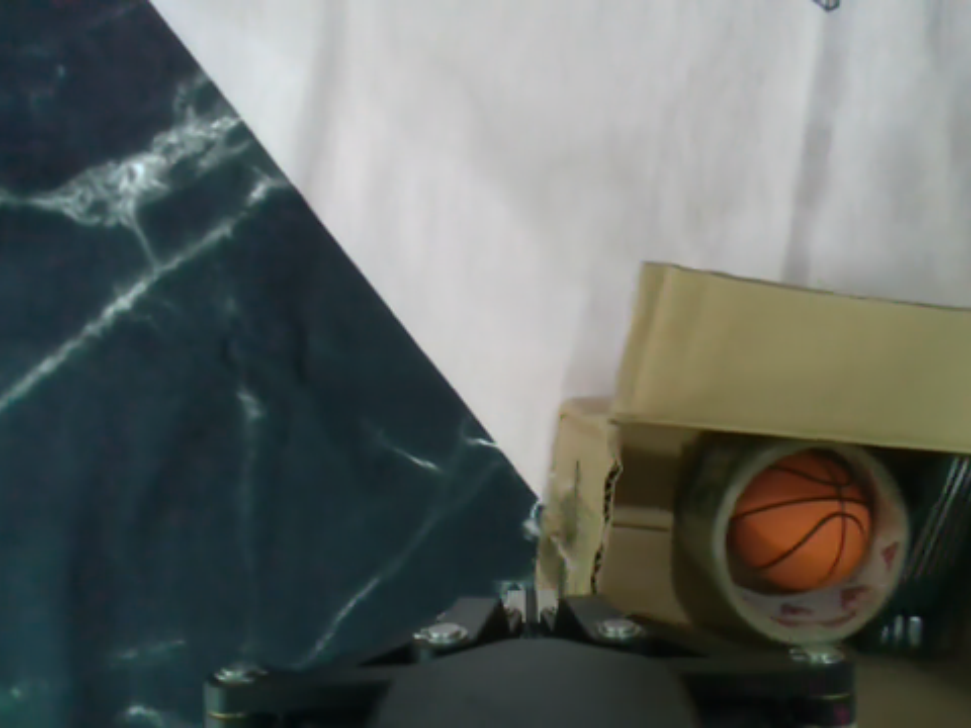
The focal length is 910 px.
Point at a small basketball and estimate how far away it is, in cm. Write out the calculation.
Pixel: (800, 518)
Opposite edges: (760, 577), (851, 468)
Size in the image = √((851 − 760)² + (577 − 468)²) = 142 px
Real size ≈ 6.1 cm
Distance from the camera = focal length × real size ÷ size in the image = 910 × 6.1 ÷ 142 = 39.1 cm
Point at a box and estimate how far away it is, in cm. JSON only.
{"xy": [755, 356], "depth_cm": 27.6}
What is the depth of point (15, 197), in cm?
40.3
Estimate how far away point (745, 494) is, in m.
0.391
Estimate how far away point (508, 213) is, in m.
0.425
